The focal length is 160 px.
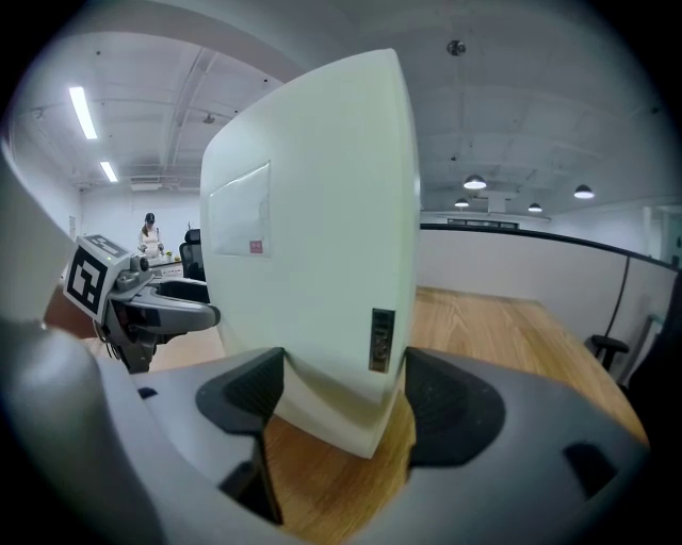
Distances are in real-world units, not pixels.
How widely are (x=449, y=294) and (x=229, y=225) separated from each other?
25.36 inches

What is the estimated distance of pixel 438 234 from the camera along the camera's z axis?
545mm

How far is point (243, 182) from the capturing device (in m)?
0.090

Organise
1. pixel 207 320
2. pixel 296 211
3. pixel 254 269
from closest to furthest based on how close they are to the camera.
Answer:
1. pixel 296 211
2. pixel 254 269
3. pixel 207 320

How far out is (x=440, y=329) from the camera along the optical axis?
0.325 m

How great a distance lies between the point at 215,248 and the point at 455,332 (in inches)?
17.42

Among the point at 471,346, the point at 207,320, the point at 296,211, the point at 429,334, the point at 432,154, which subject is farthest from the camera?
the point at 432,154

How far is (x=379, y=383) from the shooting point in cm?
7.0

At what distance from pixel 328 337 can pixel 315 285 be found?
0.028 meters

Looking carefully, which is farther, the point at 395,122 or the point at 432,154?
the point at 432,154

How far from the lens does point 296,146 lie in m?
0.067

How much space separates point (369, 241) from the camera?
0.060m

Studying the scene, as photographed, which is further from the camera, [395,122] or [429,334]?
[429,334]

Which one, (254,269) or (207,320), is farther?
(207,320)

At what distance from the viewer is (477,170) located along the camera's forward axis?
3.101m

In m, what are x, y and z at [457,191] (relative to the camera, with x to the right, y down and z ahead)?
(3.691, -2.471, 4.127)

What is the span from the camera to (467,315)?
365mm

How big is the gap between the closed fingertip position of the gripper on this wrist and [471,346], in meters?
0.322

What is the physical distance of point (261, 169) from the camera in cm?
8.0

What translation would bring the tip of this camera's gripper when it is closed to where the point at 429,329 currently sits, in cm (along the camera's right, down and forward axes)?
(21.2, 8.6, 22.3)

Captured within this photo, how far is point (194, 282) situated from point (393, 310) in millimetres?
274

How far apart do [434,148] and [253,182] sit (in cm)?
454.9

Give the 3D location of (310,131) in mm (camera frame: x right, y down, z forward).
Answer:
(-14, -66, 62)

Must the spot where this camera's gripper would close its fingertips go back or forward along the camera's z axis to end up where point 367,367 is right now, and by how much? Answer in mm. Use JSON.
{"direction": "back", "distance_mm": 35}

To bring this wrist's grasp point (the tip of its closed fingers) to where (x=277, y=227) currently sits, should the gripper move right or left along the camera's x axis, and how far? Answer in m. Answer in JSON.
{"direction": "left", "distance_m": 0.027}

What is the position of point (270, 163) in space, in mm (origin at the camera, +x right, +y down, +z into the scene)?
(-39, -59, 76)

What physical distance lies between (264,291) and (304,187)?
65 millimetres
